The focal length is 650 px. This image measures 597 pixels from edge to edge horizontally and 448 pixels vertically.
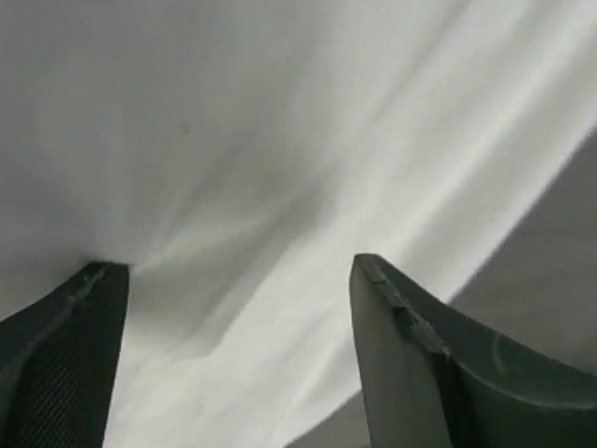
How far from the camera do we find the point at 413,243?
7.81 inches

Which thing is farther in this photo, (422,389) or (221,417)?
(221,417)

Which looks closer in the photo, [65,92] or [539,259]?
[65,92]

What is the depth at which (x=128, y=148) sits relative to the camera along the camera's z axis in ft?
0.413

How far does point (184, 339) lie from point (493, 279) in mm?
121

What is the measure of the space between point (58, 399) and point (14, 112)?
49mm

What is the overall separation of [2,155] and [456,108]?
4.31 inches

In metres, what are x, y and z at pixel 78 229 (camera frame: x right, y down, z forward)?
(-0.046, 0.001, 0.133)

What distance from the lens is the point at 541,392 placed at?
71 millimetres

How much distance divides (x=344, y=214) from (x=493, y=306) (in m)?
0.110

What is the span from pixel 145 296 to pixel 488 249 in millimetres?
120

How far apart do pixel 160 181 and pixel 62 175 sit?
2.1cm

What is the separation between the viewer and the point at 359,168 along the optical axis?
164mm

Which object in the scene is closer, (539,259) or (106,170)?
(106,170)

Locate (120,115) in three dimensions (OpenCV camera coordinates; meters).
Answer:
(-0.034, -0.020, 0.120)

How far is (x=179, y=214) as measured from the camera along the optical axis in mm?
145

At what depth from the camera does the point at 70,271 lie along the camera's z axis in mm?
140

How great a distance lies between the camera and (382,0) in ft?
0.434

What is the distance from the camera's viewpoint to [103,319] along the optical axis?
12.6 cm

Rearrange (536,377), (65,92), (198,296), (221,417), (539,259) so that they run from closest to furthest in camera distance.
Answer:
(536,377) < (65,92) < (198,296) < (221,417) < (539,259)

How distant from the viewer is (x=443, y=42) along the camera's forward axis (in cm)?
14.9

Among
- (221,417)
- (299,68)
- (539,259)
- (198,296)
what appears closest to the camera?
(299,68)

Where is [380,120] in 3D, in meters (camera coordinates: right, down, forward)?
(0.019, -0.025, 0.156)
